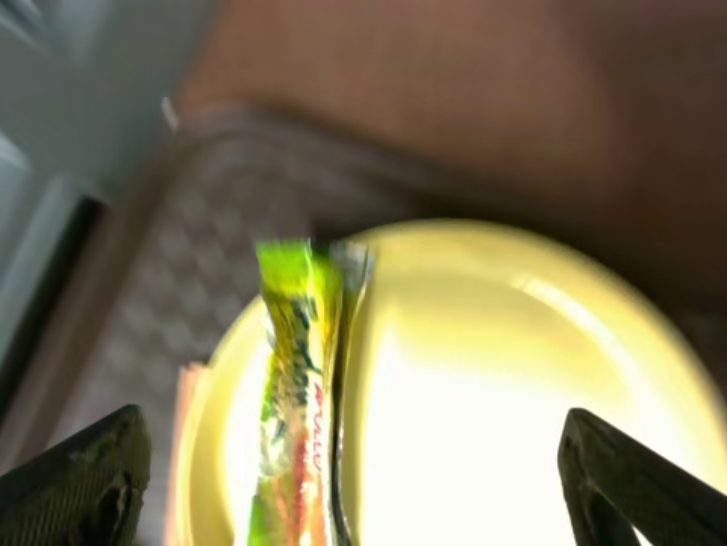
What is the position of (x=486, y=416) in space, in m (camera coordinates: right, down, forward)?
(0.046, 0.053, 0.185)

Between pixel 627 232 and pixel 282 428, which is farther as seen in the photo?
pixel 627 232

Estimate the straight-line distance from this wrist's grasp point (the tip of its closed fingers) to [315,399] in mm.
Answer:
82

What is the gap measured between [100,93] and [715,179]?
0.798 ft

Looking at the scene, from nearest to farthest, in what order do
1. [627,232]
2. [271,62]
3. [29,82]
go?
[29,82]
[627,232]
[271,62]

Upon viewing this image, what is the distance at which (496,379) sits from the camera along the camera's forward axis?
7.31 inches

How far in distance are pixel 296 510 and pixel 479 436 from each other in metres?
0.072

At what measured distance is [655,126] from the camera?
0.201 meters

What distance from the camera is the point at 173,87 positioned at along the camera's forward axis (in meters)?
0.223

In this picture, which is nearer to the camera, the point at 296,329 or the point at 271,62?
the point at 296,329

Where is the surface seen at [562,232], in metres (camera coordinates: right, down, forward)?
(0.079, -0.016, 0.198)

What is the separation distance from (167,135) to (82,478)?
180 millimetres

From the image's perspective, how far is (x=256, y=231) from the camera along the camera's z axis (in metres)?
0.213

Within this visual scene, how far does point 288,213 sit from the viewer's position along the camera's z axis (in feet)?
0.697

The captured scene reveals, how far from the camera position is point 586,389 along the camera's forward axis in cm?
17.8

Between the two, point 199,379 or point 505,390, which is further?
point 199,379

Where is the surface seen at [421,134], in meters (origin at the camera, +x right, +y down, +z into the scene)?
(0.025, -0.059, 0.211)

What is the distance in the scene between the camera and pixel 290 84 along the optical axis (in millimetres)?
223

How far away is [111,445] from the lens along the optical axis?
0.086 metres

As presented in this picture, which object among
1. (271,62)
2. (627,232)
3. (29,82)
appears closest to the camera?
(29,82)

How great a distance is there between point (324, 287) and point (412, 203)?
0.189 feet

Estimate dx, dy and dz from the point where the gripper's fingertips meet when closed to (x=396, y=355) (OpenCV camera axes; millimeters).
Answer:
(16, -2, 99)

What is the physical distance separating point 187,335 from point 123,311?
0.107 feet

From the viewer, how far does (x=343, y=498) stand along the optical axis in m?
0.188

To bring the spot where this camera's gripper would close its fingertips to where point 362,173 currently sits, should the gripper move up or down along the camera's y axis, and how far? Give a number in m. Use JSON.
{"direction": "up", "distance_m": 0.077}

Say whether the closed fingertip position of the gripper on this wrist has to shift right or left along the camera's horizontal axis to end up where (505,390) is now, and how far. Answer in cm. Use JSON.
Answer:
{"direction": "right", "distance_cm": 5.6}

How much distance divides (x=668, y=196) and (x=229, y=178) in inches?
7.17
